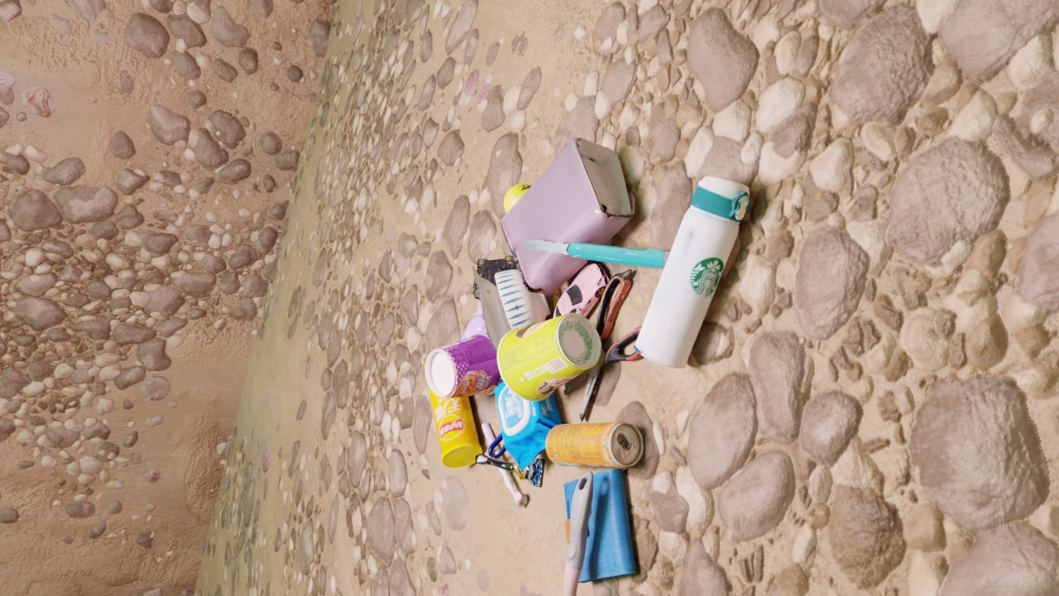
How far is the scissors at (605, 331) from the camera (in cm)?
104.8
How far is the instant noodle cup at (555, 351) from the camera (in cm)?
106.4
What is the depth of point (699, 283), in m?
0.852
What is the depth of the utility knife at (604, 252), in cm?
101.8
